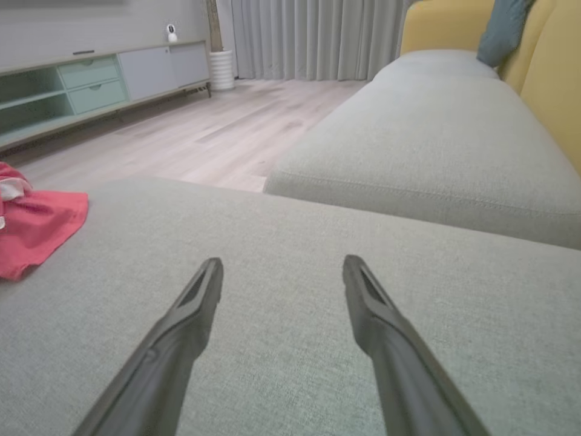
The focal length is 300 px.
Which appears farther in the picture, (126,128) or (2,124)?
(126,128)

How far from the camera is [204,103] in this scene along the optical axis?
286.0 cm

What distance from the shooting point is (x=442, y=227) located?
0.34 metres

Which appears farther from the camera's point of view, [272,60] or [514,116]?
[272,60]

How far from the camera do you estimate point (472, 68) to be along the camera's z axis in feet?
4.77

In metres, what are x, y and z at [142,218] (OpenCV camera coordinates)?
(-0.190, 0.000, 0.374)

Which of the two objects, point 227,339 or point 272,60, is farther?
point 272,60

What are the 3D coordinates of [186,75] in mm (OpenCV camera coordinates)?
(-943, -1283, 2736)

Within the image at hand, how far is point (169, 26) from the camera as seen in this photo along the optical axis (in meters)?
2.84

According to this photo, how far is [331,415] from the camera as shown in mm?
161

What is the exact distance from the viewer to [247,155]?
5.343 ft

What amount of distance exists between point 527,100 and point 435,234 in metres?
1.06

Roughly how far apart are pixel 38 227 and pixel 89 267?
0.11 metres

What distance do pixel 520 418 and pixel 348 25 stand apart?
151.98 inches

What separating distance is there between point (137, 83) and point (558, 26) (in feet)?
8.04

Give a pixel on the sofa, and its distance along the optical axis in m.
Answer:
(314, 351), 0.195 m

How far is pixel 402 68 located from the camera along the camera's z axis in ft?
5.07

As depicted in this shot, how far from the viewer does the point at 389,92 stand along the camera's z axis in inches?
39.34
